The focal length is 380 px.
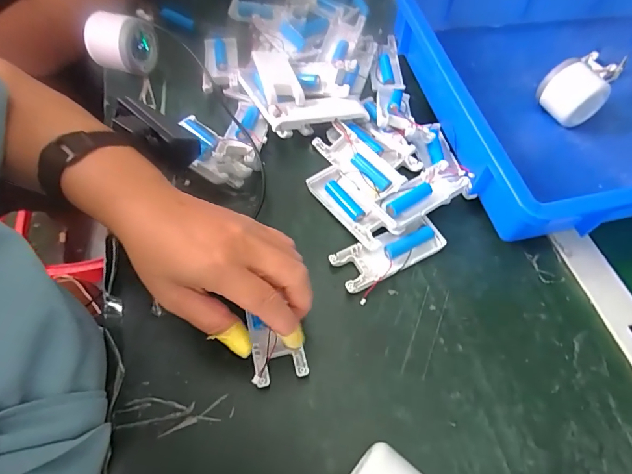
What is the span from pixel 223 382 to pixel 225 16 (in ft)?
1.561

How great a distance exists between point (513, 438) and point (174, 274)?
0.270 m

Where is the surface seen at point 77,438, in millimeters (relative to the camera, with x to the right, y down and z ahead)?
(-140, 119, 240)

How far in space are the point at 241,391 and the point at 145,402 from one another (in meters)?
0.068

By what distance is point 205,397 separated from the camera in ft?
0.969

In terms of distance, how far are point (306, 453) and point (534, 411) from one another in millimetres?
178

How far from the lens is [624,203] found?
29.7cm

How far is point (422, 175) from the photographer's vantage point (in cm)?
37.8

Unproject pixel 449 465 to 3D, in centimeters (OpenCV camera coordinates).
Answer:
(9.6, 16.5, 26.9)

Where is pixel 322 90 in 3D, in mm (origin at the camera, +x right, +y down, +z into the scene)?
(9, -164, 430)

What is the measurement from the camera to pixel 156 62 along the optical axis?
46.9cm

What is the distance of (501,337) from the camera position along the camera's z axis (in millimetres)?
317

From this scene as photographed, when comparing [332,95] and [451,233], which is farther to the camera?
[332,95]

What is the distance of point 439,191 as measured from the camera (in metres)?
0.363

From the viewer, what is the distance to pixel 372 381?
0.985ft

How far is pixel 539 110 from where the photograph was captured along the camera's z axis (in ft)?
1.445

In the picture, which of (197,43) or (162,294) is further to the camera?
(197,43)

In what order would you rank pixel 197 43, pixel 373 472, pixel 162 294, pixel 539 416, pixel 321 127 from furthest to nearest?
pixel 197 43, pixel 321 127, pixel 539 416, pixel 162 294, pixel 373 472

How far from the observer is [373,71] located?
1.572ft

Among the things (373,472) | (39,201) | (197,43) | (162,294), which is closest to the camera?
(373,472)

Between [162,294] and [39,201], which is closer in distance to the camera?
[162,294]

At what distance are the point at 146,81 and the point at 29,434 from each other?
1.253 ft
